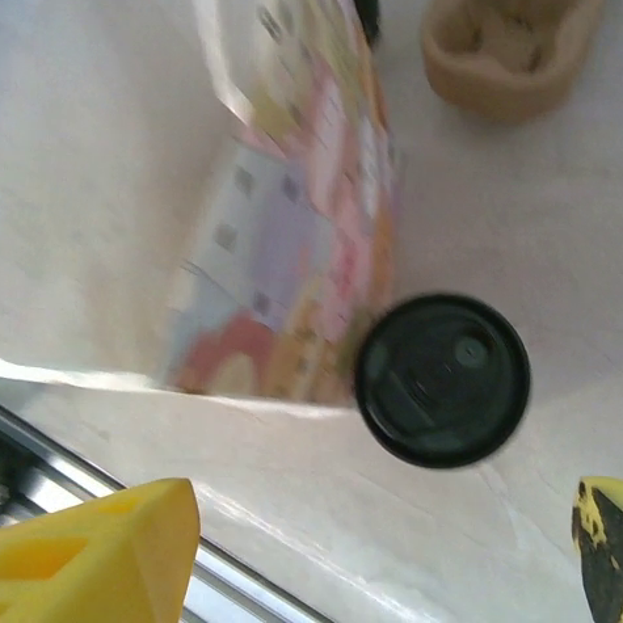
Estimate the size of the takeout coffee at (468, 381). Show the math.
True size ≈ 8.5 cm
Endpoints: (354, 381), (530, 381)
Size in pixels = 530 − 354 = 176 px
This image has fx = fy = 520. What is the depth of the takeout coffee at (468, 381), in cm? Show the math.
Depth = focal length × true size / size in pixels = 520 × 8.5 / 176 = 25.1 cm
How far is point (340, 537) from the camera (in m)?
0.356
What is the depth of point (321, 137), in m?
0.186
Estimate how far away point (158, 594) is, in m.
0.078
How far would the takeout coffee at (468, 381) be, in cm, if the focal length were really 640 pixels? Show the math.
Depth = focal length × true size / size in pixels = 640 × 8.5 / 176 = 30.9 cm
